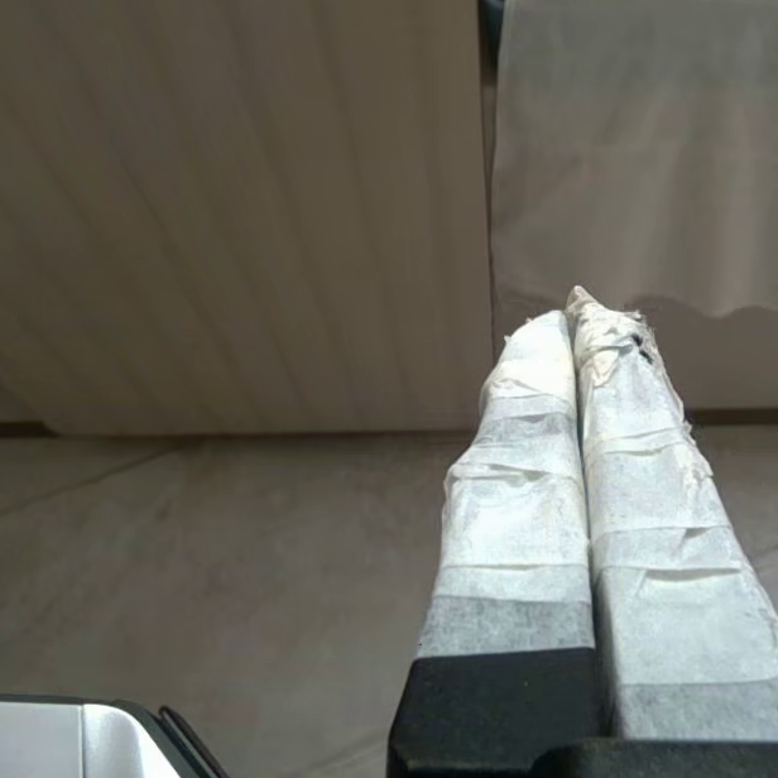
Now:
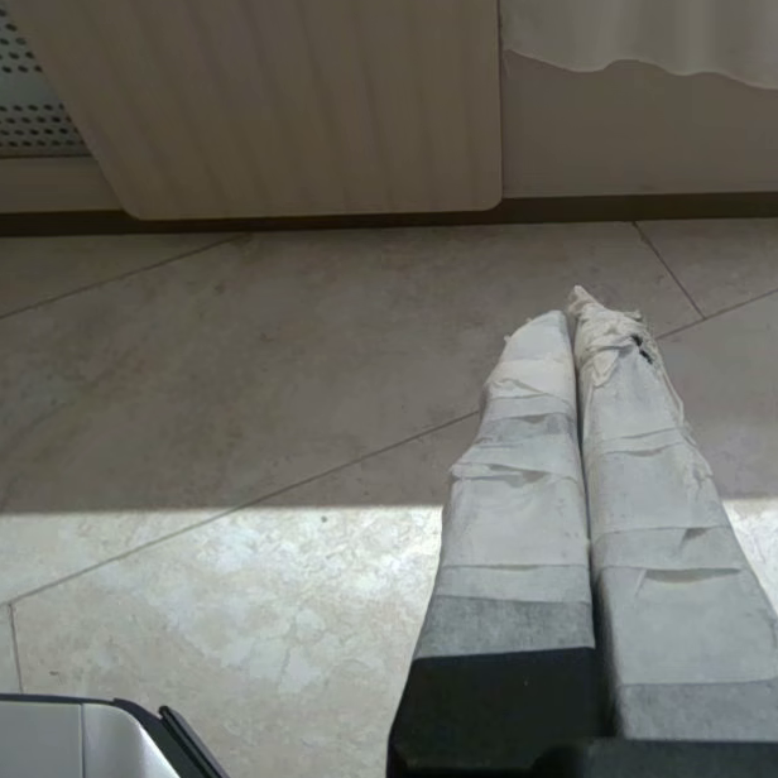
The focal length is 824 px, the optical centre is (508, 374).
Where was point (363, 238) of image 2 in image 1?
[332, 448]
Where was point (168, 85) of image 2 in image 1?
[84, 322]
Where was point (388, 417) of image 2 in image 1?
[355, 701]
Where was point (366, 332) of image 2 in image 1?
[332, 580]
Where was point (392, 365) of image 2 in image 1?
[361, 627]
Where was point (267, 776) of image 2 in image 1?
out of view
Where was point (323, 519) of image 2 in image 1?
out of view
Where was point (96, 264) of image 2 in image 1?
[19, 477]
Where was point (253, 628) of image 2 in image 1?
out of view
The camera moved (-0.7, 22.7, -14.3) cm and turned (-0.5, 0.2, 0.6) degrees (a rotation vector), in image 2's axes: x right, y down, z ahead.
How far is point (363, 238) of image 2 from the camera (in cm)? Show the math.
Match in image 1: (332, 448)
Lens distortion: small
Without the rotation = (332, 448) rotated by (0.5, -0.2, -0.6) degrees = (330, 443)
Parallax in y = 443 - 238 = 205 px
Pixels from centre = 443 - 374 = 69 px
Depth = (focal length × move down - pixels from centre × move ahead) / parallax = (824 × 22.7 - 69 × (-14.3)) / 205 = (18704.8 - (-986.7)) / 205 = 19691.5 / 205 = 96.1 cm
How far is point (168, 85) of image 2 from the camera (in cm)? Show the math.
Match in image 1: (84, 322)
Lens distortion: small
Without the rotation = (84, 322) rotated by (0.5, -0.2, -0.6) degrees = (80, 319)
Parallax in y = 319 - 85 = 234 px
Pixels from centre = 319 - 374 = -55 px
Depth = (focal length × move down - pixels from centre × move ahead) / parallax = (824 × 22.7 - (-55) × (-14.3)) / 234 = (18704.8 - 786.5) / 234 = 17918.3 / 234 = 76.6 cm
